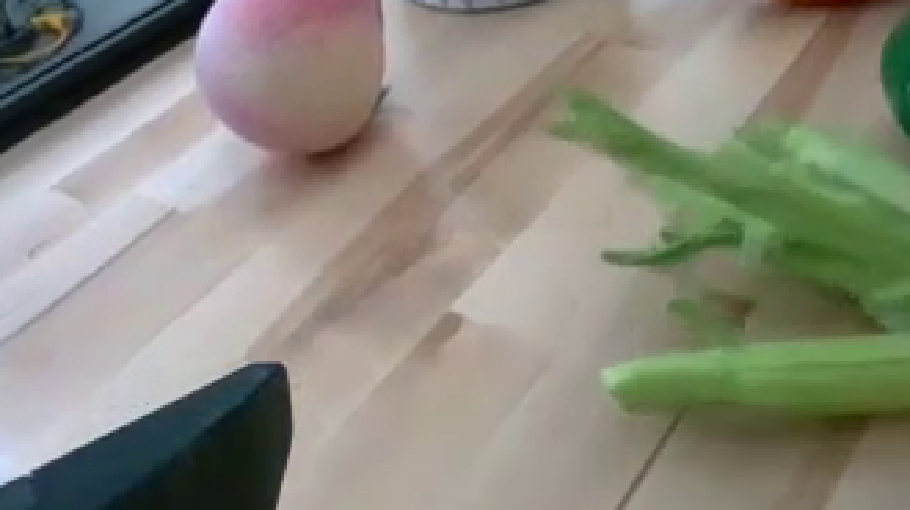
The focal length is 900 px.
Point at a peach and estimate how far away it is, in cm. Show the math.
Location: (288, 45)
Opposite edges: (194, 56), (381, 56)
Size in pixels = 381 - 194 = 187 px
True size ≈ 7.1 cm
Distance = focal length · true size / size in pixels = 900 · 7.1 / 187 = 34.2 cm
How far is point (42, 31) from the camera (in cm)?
275.5
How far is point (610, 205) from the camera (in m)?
0.322
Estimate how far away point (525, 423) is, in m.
0.253
